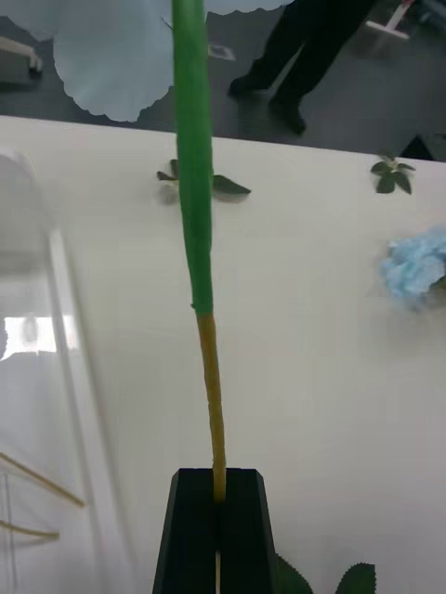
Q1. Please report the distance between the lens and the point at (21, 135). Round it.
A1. approximately 46 centimeters

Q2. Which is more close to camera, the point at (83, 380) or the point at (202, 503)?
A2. the point at (202, 503)

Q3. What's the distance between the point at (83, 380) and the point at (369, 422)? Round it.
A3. approximately 32 centimeters

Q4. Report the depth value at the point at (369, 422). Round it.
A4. approximately 42 centimeters

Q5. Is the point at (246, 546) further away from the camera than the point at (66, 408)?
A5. nope

